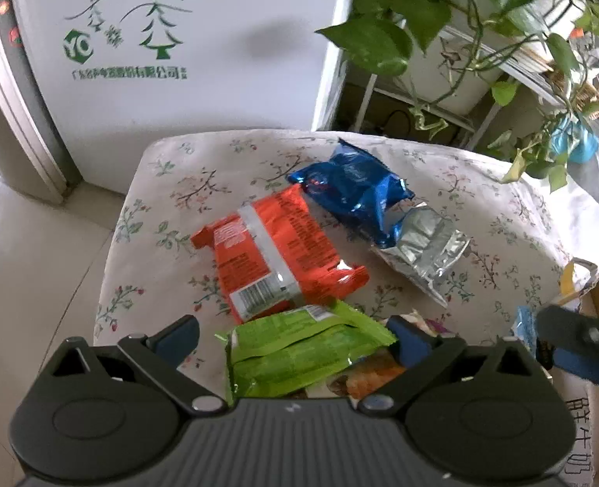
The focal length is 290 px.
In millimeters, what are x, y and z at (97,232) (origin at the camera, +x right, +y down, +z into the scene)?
(-432, -27, 515)

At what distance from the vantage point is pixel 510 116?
0.370 metres

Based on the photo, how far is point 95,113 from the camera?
1.128 feet

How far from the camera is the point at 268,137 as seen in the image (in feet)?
0.996

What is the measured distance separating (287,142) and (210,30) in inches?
5.88

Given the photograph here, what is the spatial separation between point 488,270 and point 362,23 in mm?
248

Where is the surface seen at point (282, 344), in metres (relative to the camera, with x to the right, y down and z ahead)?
(-0.008, 0.050, 0.139)

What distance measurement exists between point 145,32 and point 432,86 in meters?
0.495

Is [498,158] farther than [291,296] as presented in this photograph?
Yes

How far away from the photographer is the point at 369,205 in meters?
0.210

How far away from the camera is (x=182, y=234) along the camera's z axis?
222 millimetres

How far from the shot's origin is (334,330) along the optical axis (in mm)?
140

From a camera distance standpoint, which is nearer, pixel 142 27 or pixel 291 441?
pixel 291 441

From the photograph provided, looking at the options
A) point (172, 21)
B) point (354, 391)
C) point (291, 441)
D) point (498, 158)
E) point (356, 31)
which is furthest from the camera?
point (498, 158)

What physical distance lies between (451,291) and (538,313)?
10.9cm

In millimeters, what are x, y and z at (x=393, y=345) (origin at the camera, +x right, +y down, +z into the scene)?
(43, 46, 122)

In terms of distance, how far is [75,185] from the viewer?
55.7cm

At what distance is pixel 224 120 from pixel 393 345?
0.306 m

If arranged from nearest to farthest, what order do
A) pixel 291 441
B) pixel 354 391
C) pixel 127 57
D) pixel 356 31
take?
1. pixel 291 441
2. pixel 354 391
3. pixel 356 31
4. pixel 127 57

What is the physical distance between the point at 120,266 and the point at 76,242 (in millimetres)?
452

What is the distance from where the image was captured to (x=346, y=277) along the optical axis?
18.5 centimetres

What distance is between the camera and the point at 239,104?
293 millimetres

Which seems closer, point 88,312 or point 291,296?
point 291,296
